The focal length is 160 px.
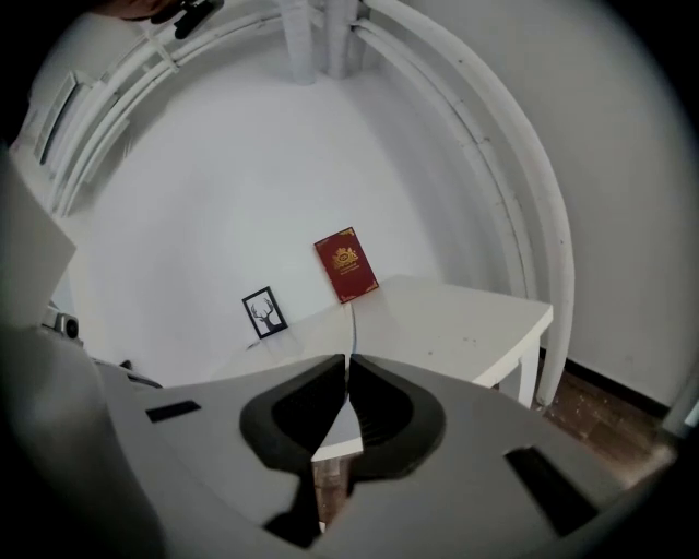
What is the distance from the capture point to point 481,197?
609 millimetres

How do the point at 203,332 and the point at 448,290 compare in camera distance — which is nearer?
the point at 448,290

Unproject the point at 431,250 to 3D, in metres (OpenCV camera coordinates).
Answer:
(0.382, -0.119, 0.720)

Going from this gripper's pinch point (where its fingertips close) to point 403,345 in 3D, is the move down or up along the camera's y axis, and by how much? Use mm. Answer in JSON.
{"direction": "down", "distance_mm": 54}

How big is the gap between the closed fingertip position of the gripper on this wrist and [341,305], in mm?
562

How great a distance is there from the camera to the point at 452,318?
240 millimetres

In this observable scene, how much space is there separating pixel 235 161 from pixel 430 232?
103.6cm

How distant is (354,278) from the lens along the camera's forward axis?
0.66m

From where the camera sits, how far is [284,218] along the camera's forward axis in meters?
0.68

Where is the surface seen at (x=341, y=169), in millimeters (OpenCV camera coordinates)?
(-40, -485, 677)

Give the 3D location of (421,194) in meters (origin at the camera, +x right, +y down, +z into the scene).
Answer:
(0.336, -0.385, 0.701)

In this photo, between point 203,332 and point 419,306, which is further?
point 203,332

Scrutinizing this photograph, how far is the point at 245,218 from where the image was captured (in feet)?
2.18

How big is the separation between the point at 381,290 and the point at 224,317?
2.443 feet

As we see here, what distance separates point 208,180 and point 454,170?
1.28 metres

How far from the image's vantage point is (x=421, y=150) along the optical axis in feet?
2.25

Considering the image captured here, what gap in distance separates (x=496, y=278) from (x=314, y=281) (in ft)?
3.15

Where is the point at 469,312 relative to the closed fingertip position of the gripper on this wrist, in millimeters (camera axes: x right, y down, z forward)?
(198, 6, 123)

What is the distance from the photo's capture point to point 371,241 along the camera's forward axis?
0.70 metres

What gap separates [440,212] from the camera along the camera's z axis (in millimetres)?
710

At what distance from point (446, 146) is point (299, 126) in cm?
74.7

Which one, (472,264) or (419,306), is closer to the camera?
(419,306)

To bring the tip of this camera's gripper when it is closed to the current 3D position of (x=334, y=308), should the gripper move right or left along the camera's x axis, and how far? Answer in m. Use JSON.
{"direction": "left", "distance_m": 0.055}

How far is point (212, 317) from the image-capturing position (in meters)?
0.67

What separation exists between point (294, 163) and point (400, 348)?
2.754ft
